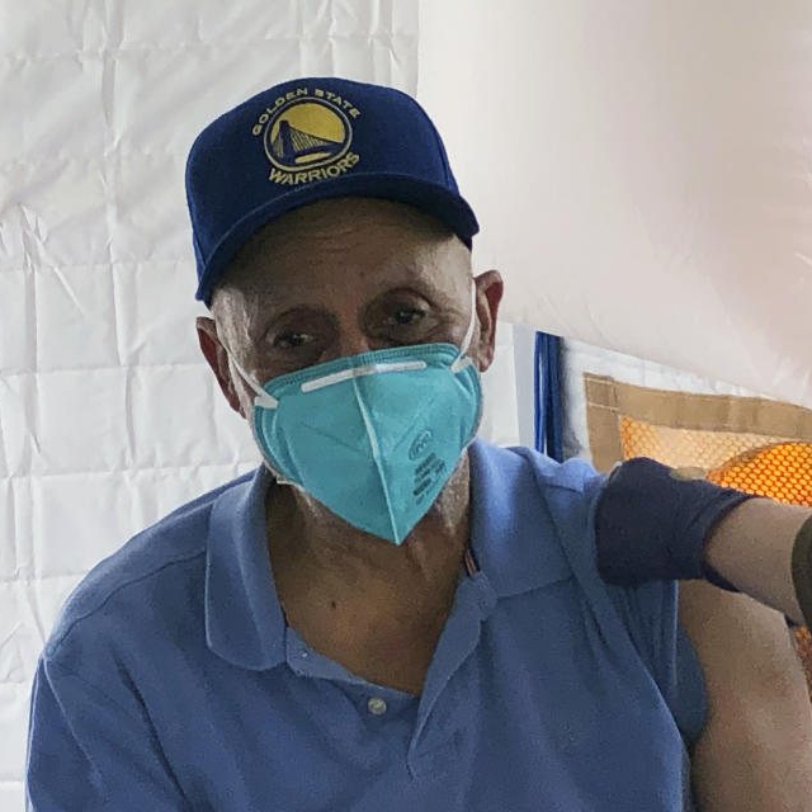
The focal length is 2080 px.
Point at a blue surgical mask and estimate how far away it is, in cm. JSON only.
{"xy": [372, 429], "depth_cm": 133.6}
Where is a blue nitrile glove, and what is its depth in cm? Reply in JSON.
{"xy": [657, 524], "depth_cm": 135.2}
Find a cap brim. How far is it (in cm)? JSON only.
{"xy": [340, 189], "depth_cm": 135.8}
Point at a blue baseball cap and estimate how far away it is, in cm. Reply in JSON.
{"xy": [312, 164], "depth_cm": 136.0}
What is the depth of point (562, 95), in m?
1.576
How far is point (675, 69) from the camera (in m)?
1.504
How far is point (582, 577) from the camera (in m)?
1.425
